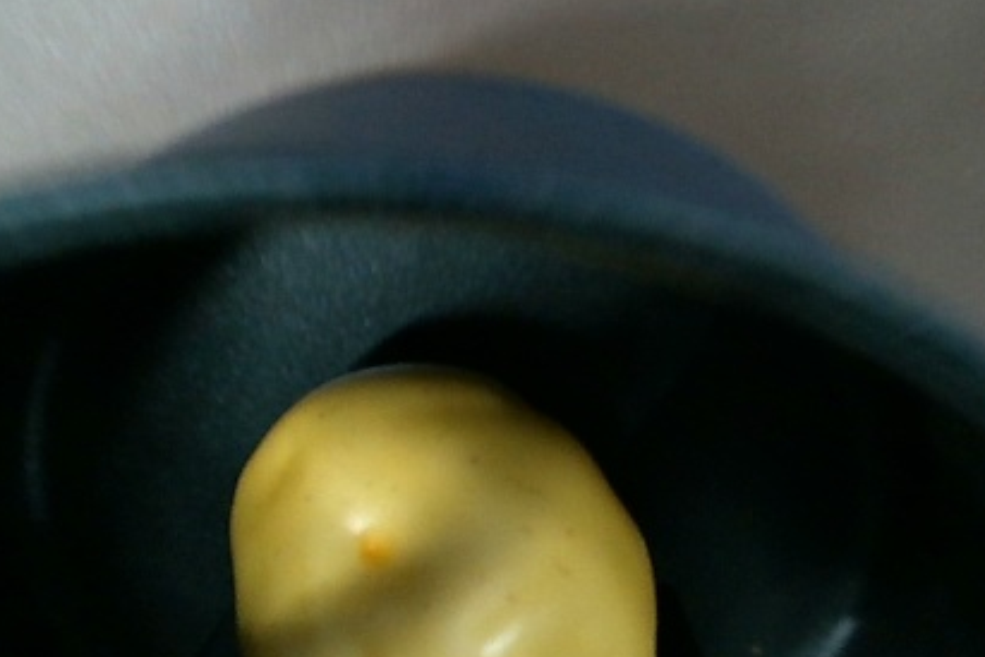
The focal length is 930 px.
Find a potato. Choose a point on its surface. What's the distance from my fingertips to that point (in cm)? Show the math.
Where the fingertips would meet: pixel (467, 629), depth ≈ 16.4 cm
Potato: pixel (444, 612), depth ≈ 10.2 cm
Ahead = object depth - fingertip depth = 10.2 - 16.4 = -6.2 cm
Right of the fingertips ≈ 0.2 cm
Down from the fingertips ≈ -2.4 cm
Distance = √(ahead² + right² + down²) = √((-6.2)² + 0.2² + (-2.4)²) = 6.7 cm
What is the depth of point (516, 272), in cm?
14.0
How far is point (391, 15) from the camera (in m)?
0.136
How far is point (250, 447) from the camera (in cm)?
14.8
